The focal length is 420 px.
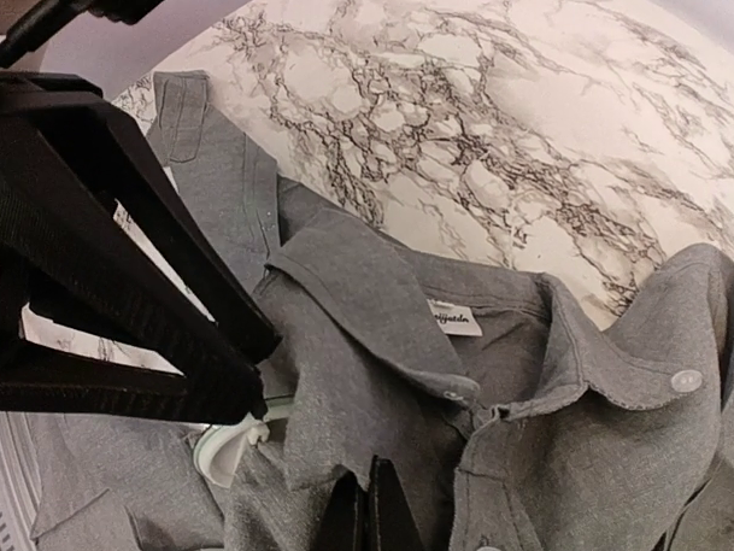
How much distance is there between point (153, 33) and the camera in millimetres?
407

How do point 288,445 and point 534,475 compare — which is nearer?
point 288,445

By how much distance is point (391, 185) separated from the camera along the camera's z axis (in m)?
0.270

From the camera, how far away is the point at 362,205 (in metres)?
0.268

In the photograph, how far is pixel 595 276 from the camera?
0.724 ft

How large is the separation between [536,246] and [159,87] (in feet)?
1.073

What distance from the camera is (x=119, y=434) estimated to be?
0.221 m

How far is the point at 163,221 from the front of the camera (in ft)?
0.305

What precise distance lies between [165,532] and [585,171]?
1.168ft

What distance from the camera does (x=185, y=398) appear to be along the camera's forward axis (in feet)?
0.269

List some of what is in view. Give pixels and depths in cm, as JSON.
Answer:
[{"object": "brooch", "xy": [224, 450], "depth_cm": 10.6}, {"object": "garment", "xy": [604, 444], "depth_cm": 13.9}]

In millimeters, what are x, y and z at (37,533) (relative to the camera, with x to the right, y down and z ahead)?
(-252, 201, 206)

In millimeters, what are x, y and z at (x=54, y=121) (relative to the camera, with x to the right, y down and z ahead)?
(-70, -35, 71)

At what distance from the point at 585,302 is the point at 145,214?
0.726 feet

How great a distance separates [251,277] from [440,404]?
0.511 ft

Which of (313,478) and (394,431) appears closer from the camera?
(313,478)

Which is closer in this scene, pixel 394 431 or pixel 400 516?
pixel 400 516

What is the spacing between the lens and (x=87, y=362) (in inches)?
3.16
